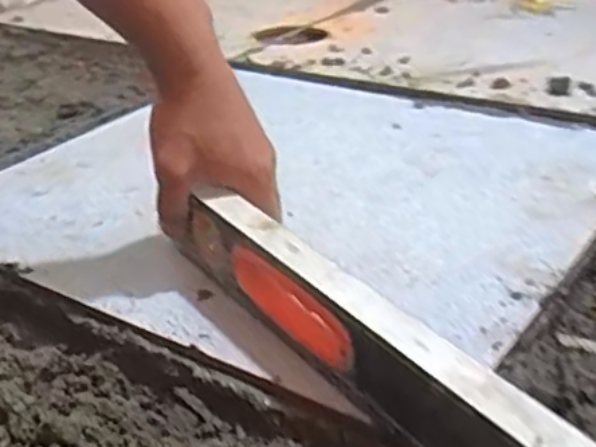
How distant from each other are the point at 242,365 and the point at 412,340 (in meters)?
0.129

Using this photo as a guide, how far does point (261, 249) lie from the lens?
1.545 ft

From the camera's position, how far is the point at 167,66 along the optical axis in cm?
50.0

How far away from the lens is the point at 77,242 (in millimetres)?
607

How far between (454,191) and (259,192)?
21.9 centimetres

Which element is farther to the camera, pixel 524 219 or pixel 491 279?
pixel 524 219

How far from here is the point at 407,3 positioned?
1.248 m

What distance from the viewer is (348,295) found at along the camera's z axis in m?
0.421

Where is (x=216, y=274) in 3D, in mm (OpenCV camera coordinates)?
(-59, 37, 549)

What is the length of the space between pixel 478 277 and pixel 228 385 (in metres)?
0.201

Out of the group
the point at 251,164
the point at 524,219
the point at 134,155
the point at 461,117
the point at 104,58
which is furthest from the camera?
the point at 104,58

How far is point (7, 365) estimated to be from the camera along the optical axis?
0.434m

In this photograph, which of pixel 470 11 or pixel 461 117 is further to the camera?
pixel 470 11

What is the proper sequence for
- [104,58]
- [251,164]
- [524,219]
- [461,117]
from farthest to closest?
[104,58] → [461,117] → [524,219] → [251,164]

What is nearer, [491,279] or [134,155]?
[491,279]

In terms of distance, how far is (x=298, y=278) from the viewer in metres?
0.445

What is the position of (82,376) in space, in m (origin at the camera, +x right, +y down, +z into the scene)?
(-0.131, 0.093, 0.453)

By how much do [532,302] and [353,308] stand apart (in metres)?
0.174

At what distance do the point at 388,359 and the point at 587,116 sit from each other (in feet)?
1.691

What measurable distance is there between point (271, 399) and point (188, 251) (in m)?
0.163

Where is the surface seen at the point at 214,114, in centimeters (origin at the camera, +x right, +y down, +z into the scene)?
(-5.6, -6.8, 51.2)

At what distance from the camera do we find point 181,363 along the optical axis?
48.7 centimetres

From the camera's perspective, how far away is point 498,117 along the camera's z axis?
2.785 feet
